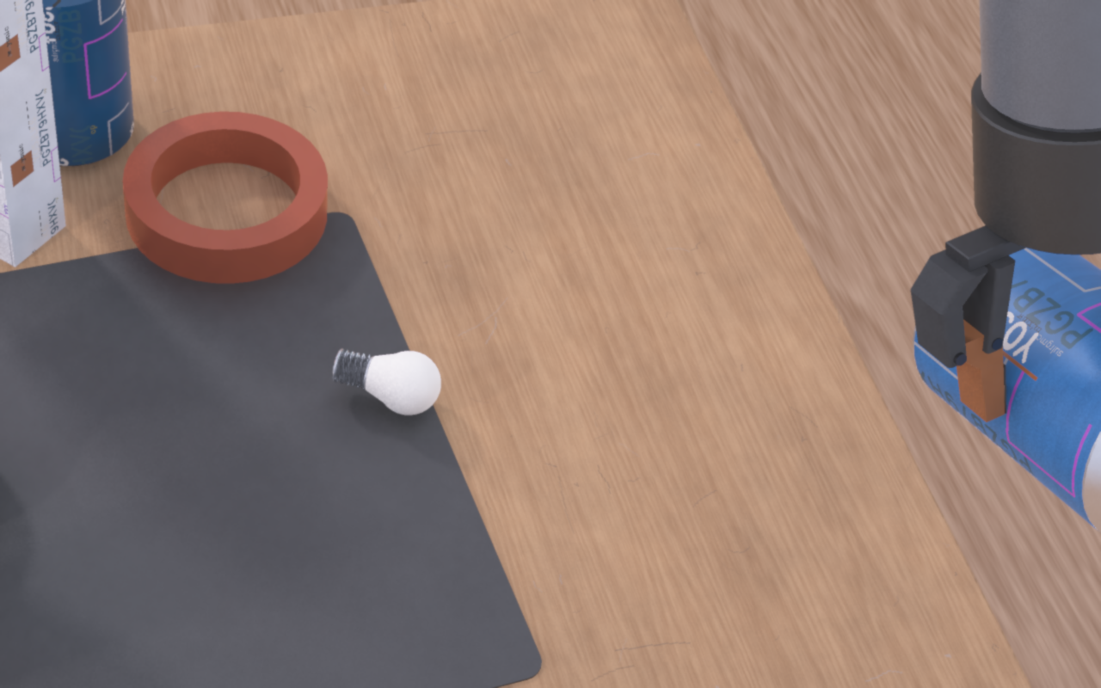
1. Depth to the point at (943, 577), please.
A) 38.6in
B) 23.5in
A
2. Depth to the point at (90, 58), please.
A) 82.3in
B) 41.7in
B
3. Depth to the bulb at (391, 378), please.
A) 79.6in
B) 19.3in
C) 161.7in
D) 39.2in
D
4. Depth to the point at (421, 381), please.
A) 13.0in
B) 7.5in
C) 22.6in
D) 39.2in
D
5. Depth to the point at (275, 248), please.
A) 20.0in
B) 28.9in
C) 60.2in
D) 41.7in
D
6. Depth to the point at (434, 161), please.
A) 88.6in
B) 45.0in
B
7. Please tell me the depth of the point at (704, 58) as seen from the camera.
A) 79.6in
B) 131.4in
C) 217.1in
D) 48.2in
D
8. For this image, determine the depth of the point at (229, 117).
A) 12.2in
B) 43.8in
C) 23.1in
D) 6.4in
B
